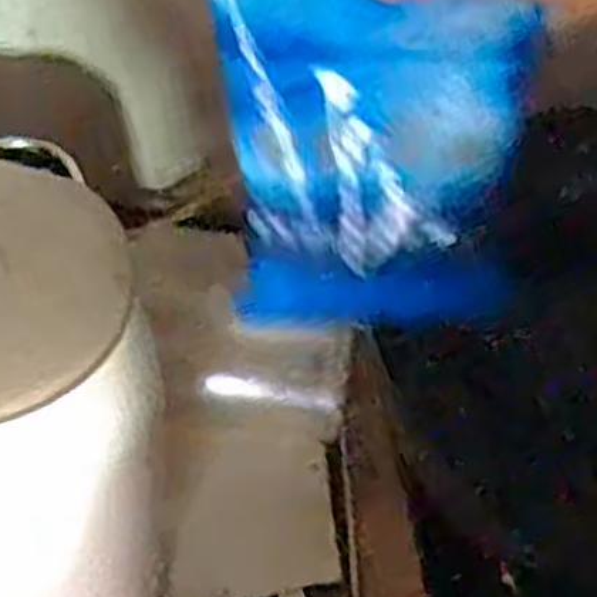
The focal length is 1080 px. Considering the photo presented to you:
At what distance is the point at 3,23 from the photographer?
638 millimetres

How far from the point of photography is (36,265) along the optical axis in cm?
38.8

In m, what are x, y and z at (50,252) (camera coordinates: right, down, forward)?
(-0.089, -0.017, 0.393)

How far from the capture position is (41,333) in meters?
0.373

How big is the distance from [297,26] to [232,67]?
0.075 ft

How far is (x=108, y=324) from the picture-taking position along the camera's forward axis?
14.99 inches

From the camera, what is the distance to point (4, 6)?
63.2 cm

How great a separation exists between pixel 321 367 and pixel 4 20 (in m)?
0.275

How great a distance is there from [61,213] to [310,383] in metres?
0.233

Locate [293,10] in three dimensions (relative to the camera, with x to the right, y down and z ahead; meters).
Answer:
(-0.001, -0.082, 0.310)

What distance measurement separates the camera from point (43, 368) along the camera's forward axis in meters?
0.366

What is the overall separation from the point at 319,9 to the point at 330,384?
32.0cm

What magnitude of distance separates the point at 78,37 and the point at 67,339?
0.322 m

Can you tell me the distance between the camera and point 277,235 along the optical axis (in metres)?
0.341

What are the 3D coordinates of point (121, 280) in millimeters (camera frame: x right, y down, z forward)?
(-64, -6, 392)

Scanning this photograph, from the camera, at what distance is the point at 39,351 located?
0.369 metres

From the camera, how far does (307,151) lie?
1.078ft
